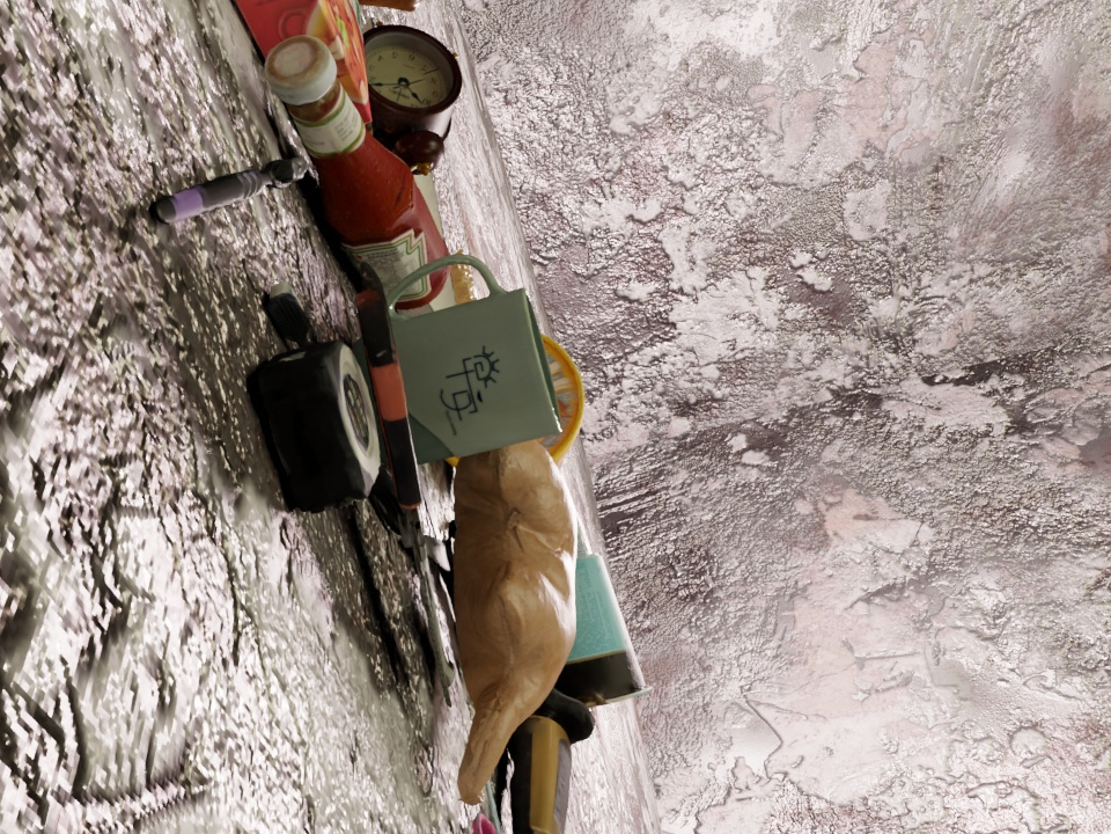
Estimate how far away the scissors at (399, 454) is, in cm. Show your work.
Edge pixels: (360, 263), (435, 697)
Actual span parallel to the image plane ≈ 22.0 cm
Span in pixels = √((435 − 360)² + (697 − 263)²) = 440 px
Focal length ≈ 1060 px
Depth = focal length × actual span ÷ span in pixels = 1060 × 22.0 ÷ 440 = 53.0 cm
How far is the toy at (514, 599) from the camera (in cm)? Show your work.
Edge pixels: (478, 454), (478, 804)
Actual span parallel to the image plane ≈ 21.2 cm
Span in pixels = 804 − 454 = 350 px
Depth = focal length × actual span ÷ span in pixels = 1060 × 21.2 ÷ 350 = 64.2 cm
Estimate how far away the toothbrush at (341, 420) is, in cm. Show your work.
Edge pixels: (369, 273), (414, 542)
Actual span parallel to the image plane ≈ 13.7 cm
Span in pixels = √((414 − 369)² + (542 − 273)²) = 273 px
Depth = focal length × actual span ÷ span in pixels = 1060 × 13.7 ÷ 273 = 53.2 cm
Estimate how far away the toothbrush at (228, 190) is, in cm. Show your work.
Edge pixels: (151, 214), (305, 164)
Actual span parallel to the image plane ≈ 7.0 cm
Span in pixels = √((305 − 151)² + (214 − 164)²) = 162 px
Depth = focal length × actual span ÷ span in pixels = 1060 × 7.0 ÷ 162 = 45.8 cm
